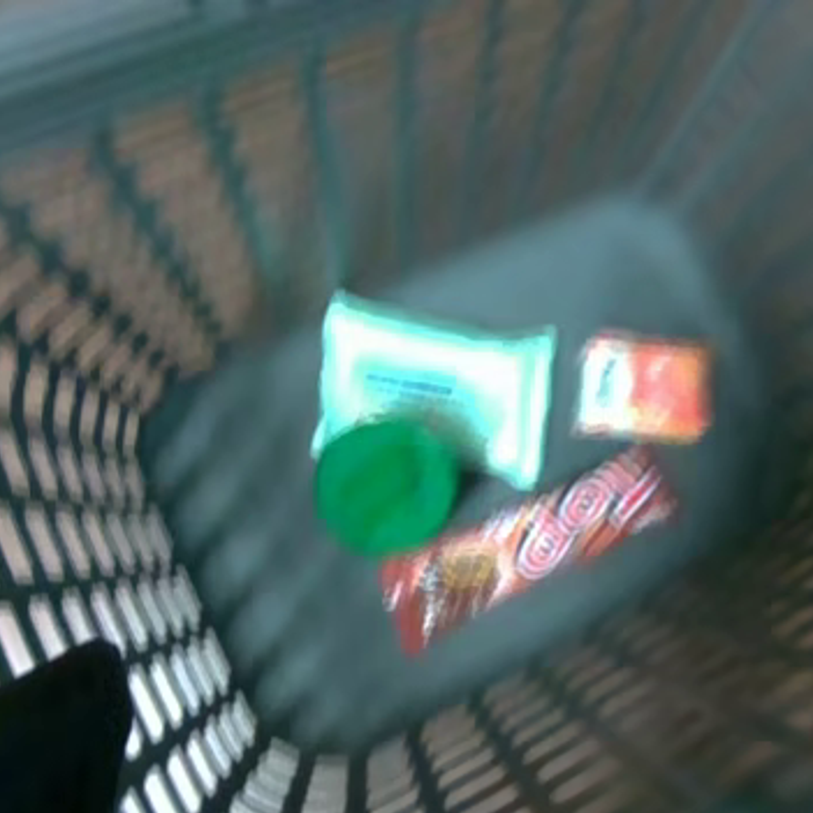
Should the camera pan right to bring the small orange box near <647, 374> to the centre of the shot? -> Yes
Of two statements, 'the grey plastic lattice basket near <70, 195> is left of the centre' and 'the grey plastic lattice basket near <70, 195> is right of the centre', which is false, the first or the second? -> The second
